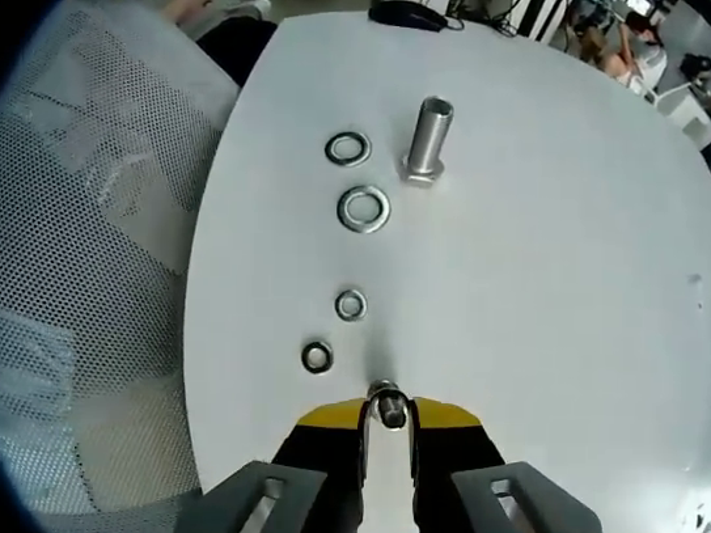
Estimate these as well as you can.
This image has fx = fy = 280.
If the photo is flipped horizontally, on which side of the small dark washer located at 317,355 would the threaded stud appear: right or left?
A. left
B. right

A. left

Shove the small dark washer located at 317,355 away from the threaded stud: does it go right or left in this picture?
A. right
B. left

B. left

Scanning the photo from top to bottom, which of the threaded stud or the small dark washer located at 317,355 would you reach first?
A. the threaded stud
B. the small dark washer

A. the threaded stud

